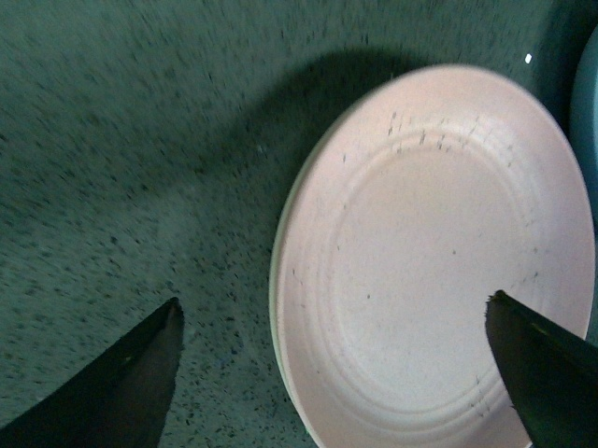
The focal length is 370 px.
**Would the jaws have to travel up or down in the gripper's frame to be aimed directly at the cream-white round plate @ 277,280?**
Down

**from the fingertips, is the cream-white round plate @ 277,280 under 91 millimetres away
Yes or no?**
Yes

